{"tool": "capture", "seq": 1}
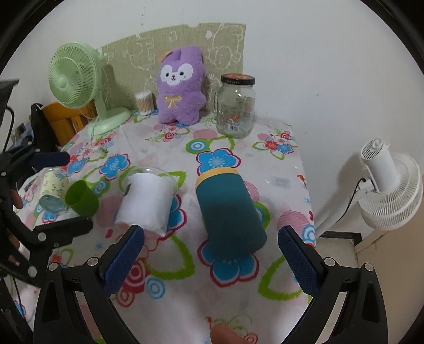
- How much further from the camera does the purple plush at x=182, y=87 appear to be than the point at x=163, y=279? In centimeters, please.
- 18.5 cm
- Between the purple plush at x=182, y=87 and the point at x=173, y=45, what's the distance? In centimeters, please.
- 16.5 cm
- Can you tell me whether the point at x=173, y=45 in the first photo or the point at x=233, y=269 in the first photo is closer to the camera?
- The point at x=233, y=269 in the first photo
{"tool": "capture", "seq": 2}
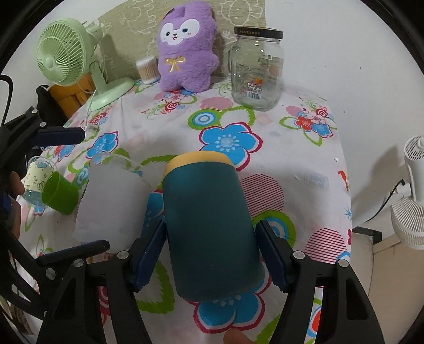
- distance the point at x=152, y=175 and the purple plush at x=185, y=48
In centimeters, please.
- 24.9 cm
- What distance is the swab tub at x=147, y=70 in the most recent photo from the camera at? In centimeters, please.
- 34.4 cm
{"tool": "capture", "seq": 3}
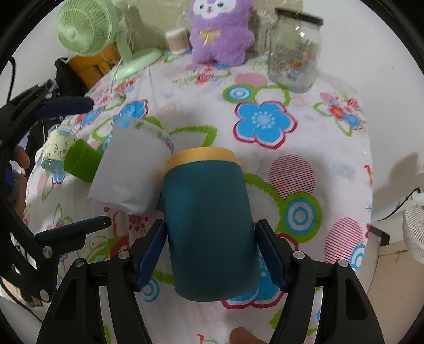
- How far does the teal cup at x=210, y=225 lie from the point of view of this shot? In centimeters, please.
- 9.5 cm
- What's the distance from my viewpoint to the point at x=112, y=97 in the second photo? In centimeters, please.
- 34.8 cm
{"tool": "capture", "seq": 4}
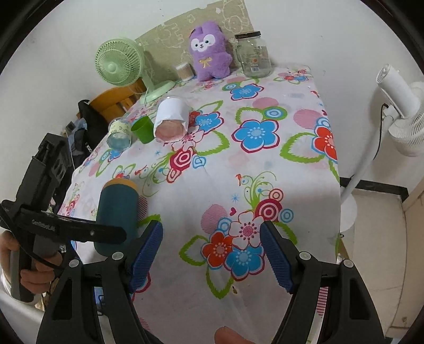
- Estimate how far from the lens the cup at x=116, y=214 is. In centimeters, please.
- 19.1 cm
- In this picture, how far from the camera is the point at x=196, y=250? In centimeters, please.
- 17.4 cm
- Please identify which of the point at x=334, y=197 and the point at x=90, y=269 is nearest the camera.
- The point at x=90, y=269
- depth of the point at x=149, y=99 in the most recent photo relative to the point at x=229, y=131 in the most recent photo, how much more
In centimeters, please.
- 29.0 cm
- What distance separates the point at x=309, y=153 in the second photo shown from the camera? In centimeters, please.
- 19.3 cm
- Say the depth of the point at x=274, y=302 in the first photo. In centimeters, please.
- 14.4 cm
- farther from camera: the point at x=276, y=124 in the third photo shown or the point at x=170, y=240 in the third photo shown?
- The point at x=276, y=124 in the third photo shown
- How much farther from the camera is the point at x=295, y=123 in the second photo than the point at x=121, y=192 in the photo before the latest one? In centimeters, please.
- 11.8 cm
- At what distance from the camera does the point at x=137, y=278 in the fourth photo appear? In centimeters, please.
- 6.3 cm
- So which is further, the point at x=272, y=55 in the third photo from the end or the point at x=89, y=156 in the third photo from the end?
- The point at x=89, y=156 in the third photo from the end
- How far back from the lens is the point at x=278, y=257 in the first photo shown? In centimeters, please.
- 18.6 cm
